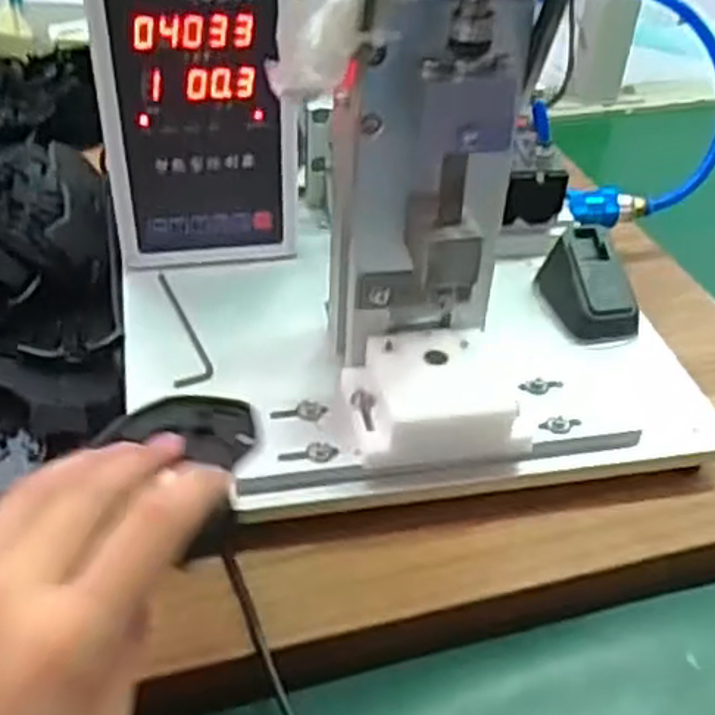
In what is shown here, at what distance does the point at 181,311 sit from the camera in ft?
1.783

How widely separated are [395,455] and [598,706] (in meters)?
0.143

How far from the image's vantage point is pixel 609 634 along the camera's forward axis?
1.416ft

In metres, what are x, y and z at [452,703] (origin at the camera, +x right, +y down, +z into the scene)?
(0.042, 0.154, 0.402)

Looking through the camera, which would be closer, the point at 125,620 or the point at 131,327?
the point at 125,620

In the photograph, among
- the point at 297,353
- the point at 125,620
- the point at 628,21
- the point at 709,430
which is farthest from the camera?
the point at 628,21

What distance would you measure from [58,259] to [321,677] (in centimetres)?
30.2

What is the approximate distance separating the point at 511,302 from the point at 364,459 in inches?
6.91

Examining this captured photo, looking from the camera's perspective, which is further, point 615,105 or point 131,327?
point 615,105

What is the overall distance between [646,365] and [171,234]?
289mm

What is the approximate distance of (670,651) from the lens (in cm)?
42.8

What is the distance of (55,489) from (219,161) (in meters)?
0.294

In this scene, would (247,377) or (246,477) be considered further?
(247,377)

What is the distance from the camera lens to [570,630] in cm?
43.2

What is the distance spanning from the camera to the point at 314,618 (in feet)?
1.310

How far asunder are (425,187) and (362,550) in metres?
0.173

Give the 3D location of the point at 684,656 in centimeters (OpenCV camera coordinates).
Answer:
(15.3, 14.0, 42.7)

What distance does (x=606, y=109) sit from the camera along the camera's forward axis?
3.031 ft

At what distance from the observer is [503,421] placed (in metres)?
0.429

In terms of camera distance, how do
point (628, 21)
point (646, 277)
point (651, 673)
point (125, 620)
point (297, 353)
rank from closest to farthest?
point (125, 620) < point (651, 673) < point (297, 353) < point (646, 277) < point (628, 21)

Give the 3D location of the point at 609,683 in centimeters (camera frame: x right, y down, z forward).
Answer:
(11.5, 14.8, 41.3)

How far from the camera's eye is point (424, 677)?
0.409 m

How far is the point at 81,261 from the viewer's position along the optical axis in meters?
0.560
